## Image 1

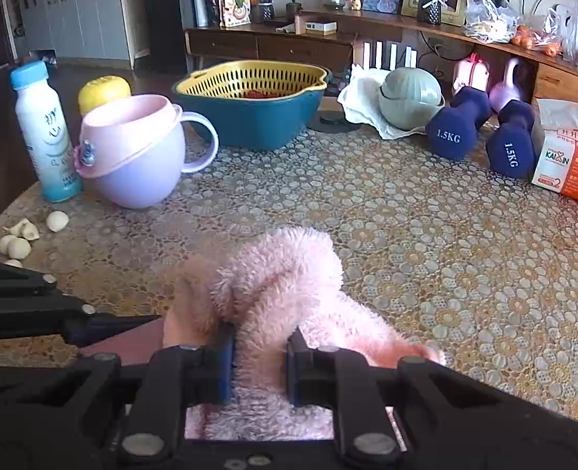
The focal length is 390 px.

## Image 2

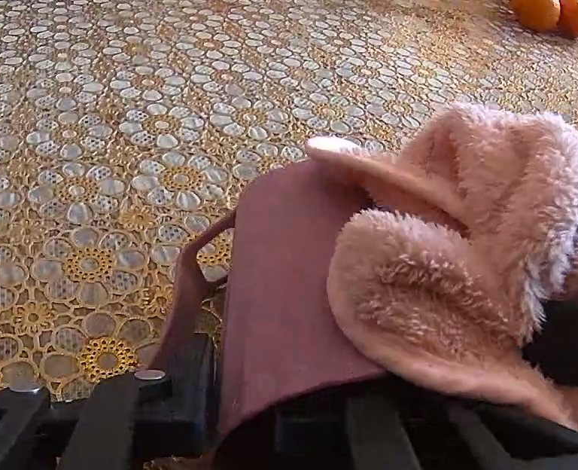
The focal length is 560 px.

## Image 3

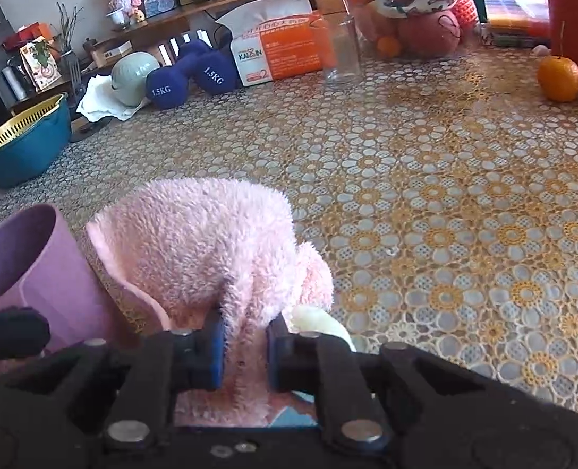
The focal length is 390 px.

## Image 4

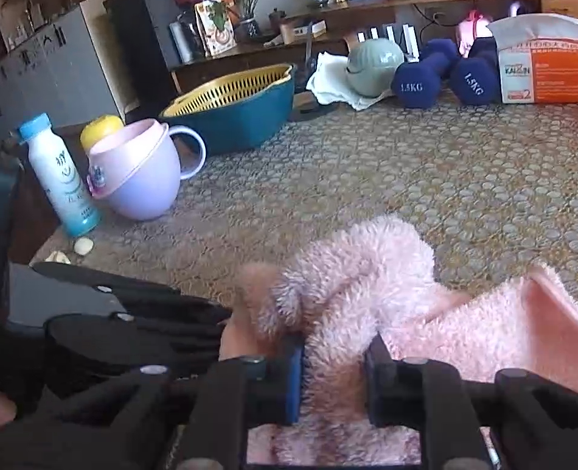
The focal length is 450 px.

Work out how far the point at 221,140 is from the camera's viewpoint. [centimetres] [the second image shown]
28.9 centimetres.
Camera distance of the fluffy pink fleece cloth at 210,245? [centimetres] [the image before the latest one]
13.6 centimetres.
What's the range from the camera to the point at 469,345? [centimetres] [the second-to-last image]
18.3 centimetres.
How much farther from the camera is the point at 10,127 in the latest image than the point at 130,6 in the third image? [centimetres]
260.9 centimetres.
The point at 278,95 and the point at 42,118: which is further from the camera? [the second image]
The point at 278,95.
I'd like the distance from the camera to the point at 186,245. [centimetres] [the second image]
23.3 centimetres.
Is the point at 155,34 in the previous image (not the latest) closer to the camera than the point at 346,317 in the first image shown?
Nope.
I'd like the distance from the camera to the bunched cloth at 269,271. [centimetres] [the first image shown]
14.0 centimetres.
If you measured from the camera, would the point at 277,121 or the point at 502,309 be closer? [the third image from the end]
The point at 502,309.
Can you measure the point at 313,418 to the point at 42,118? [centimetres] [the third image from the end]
24.9 centimetres.
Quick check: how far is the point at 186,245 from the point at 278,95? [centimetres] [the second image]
13.7 centimetres.
